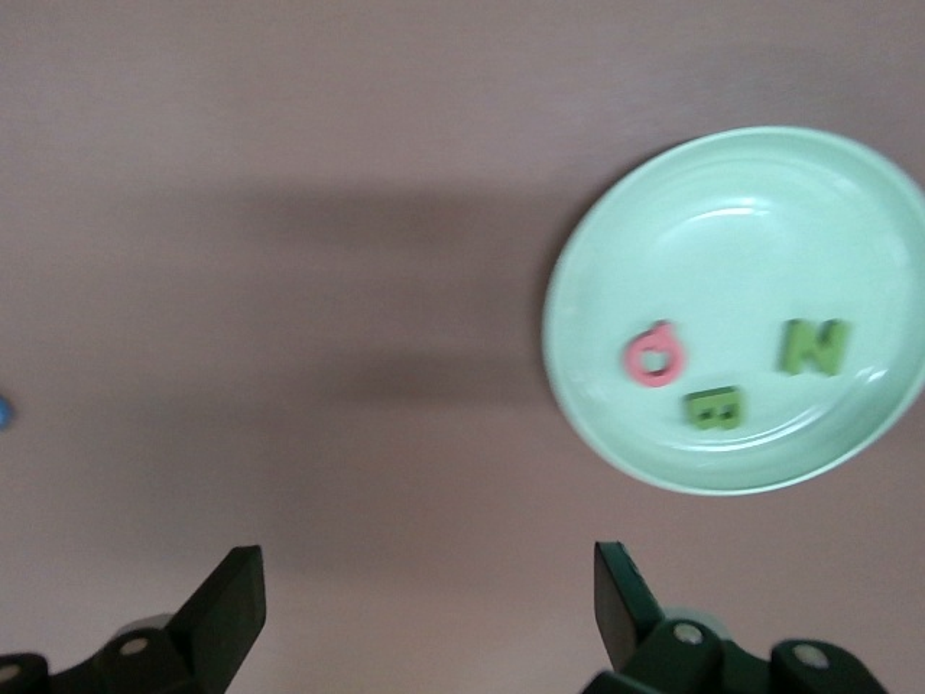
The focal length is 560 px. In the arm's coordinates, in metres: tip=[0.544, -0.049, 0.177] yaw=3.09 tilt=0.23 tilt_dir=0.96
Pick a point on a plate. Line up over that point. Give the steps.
Plate: pixel (737, 190)
Spot straight below the gripper: (481, 358)
Error right in the image: about 0.132 m
Error up in the image: about 0.096 m
Image right, in the arm's axes = (cos(yaw), sin(yaw)) = (cos(3.09), sin(3.09)) = (-0.999, 0.052)
Image up, in the arm's axes = (-sin(yaw), cos(yaw)) = (-0.052, -0.999)
Move = error right * image right + error up * image up = 0.132 * (-0.999, 0.052) + 0.096 * (-0.052, -0.999) = (-0.137, -0.089) m
New position = tip + move = (0.544, -0.049) + (-0.137, -0.089) = (0.407, -0.138) m
Length of the move = sqrt((-0.137)^2 + (-0.089)^2) = 0.163 m
Already lined up (within 0.02 m)? 0.163 >= 0.02, so no
